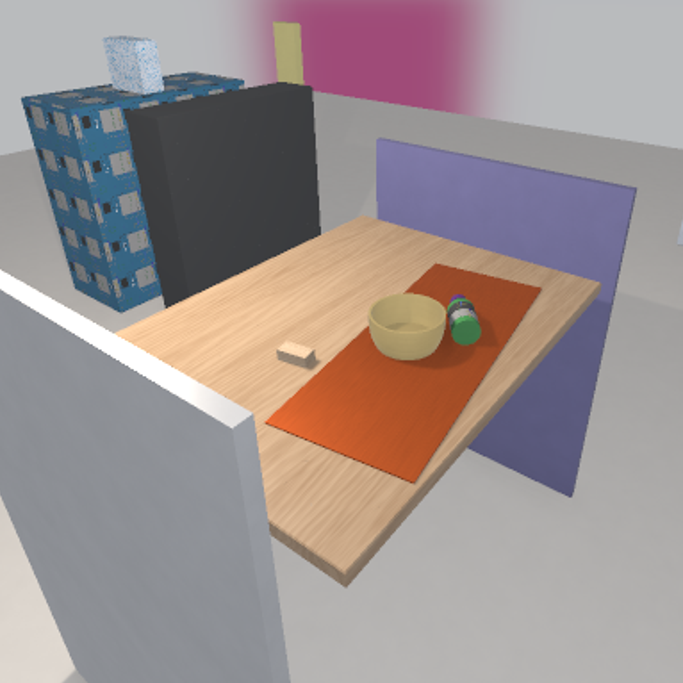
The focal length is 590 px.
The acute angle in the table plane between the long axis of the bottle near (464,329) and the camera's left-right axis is 88°.
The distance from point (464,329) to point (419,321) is 9.7 cm.
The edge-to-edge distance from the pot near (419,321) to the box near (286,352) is 9.9 cm.
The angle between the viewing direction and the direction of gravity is 56°.
